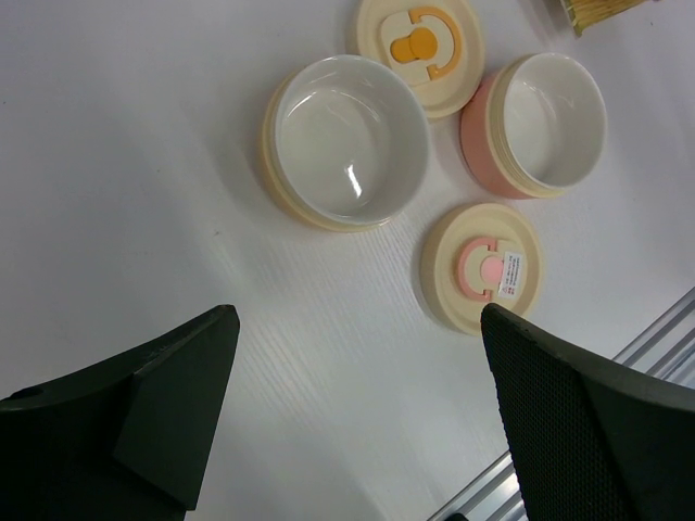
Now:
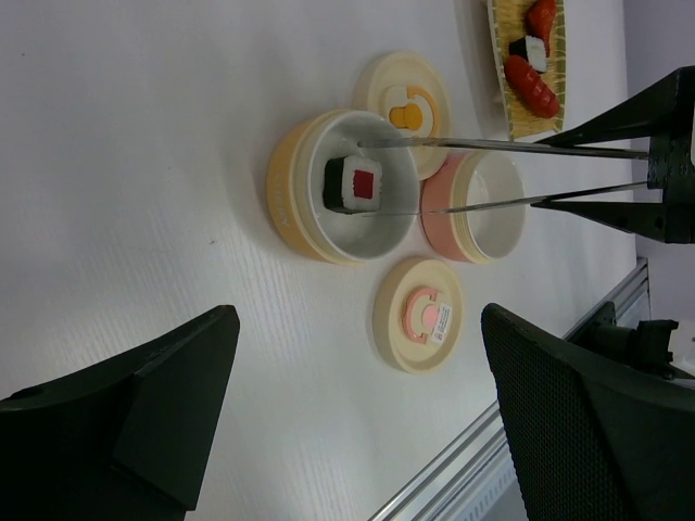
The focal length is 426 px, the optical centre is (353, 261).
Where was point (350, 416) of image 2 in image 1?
[410, 387]
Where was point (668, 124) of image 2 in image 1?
out of view
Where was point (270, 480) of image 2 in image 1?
[328, 456]
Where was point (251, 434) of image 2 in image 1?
[297, 413]
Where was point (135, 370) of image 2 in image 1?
on the gripper
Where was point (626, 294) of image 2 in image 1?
out of view
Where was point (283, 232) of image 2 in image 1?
[284, 210]
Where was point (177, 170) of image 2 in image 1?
[165, 172]
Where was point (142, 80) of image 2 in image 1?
[112, 95]
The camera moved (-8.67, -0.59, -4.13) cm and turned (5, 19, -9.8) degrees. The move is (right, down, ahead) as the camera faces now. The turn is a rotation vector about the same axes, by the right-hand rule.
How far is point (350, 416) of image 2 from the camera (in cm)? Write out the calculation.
Match in image 1: (410, 387)
Lens distortion: small
With the camera's turn undone = (410, 387) rotated by (-5, -19, 9.8) degrees = (240, 428)
Parallax in x = 240 - 350 = -110 px
Pixels from centre = 240 - 353 = -113 px
Depth = (focal length * move right - pixels from centre * move ahead) / parallax = (426 * (-8.67) - (-113) * (-4.13)) / (-110) = (-3693.42 - 466.69) / (-110) = -4160.11 / (-110) = 37.8 cm
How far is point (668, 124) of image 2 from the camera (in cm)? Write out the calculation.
Match in image 1: out of view, so can't triangulate
Depth ~ 24.4 cm
